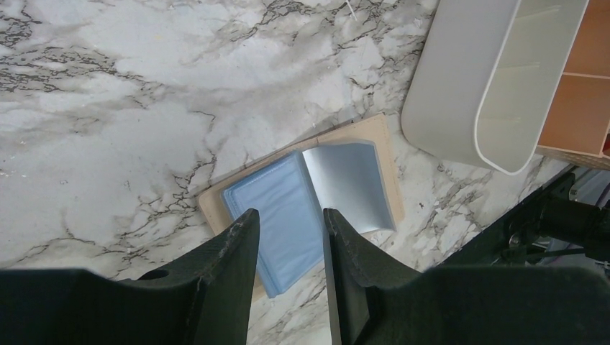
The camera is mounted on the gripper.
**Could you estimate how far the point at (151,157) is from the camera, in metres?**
roughly 0.194 m

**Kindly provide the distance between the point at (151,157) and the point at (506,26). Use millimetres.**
roughly 261 mm

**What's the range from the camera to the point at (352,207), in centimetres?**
roughly 26.2 cm

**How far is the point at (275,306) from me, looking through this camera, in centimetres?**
roughly 26.7 cm

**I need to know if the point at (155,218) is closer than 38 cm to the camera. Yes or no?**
yes

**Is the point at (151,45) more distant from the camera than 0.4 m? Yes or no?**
no

